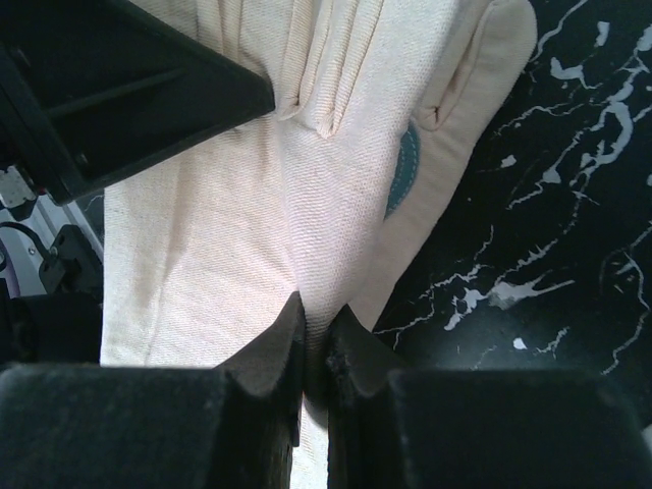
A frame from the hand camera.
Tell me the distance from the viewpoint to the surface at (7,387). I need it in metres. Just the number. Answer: 0.032
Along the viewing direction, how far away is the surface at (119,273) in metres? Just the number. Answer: 0.174
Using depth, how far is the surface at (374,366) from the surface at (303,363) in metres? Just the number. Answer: 0.015
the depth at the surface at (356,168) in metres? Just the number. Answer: 0.121
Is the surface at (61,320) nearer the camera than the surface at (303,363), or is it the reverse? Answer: surface at (303,363)
